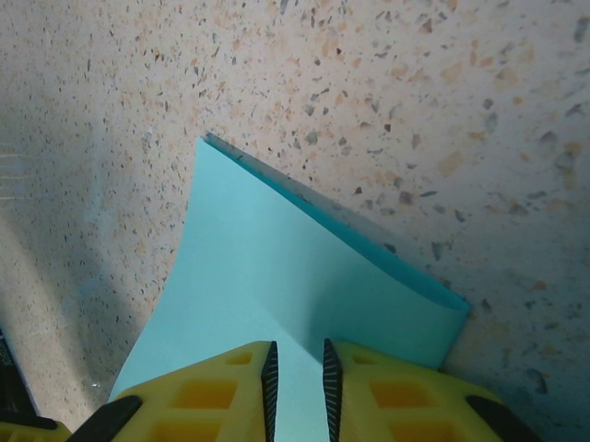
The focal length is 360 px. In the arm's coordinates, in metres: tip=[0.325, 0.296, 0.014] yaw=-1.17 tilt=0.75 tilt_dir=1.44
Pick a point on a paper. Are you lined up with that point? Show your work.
Paper: at (267, 276)
Going straight down, the gripper lands at: (314, 350)
Error right in the picture: about -0.017 m
Error up in the picture: about 0.018 m
Picture right, in the arm's axes = (cos(yaw), sin(yaw)) = (cos(-1.17), sin(-1.17)) = (0.390, -0.921)
Picture up, in the arm's axes = (-sin(yaw), cos(yaw)) = (0.921, 0.390)
Move = error right * picture right + error up * picture up = -0.017 * (0.390, -0.921) + 0.018 * (0.921, 0.390) = (0.010, 0.023) m
New position = tip + move = (0.325, 0.296) + (0.010, 0.023) = (0.335, 0.319) m
Distance to move = sqrt(0.010^2 + 0.023^2) = 0.025 m
Lined up (within 0.02 m)? 0.025 >= 0.02, so no
